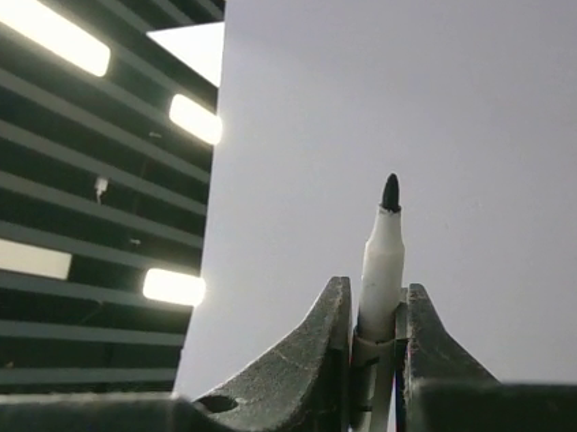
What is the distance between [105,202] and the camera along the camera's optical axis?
2477mm

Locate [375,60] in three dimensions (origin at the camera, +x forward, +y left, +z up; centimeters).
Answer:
(87.4, -13.0, 23.1)

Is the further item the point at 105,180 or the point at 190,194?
the point at 190,194

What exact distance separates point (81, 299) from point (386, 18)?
190.1cm

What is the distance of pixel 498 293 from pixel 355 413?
66.7 cm

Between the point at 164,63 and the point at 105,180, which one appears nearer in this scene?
the point at 105,180

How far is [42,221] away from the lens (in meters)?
2.273

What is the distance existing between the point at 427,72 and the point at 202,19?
2198mm

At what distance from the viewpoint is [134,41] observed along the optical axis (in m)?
2.521

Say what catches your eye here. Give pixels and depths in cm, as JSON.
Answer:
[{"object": "white pen", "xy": [381, 256], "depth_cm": 13.5}]

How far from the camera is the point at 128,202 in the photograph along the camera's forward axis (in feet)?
8.417

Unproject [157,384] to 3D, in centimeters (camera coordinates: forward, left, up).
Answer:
(281.4, 57.2, -76.2)

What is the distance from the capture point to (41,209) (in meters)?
2.263

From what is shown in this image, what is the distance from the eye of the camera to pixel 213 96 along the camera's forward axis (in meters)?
2.920

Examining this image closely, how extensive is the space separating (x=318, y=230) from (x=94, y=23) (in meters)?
1.815

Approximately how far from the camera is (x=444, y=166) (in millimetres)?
797

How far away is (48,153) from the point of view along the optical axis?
226.4 cm

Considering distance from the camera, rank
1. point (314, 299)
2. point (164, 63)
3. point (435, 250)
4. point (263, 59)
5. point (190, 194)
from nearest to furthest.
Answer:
point (435, 250) → point (314, 299) → point (263, 59) → point (164, 63) → point (190, 194)
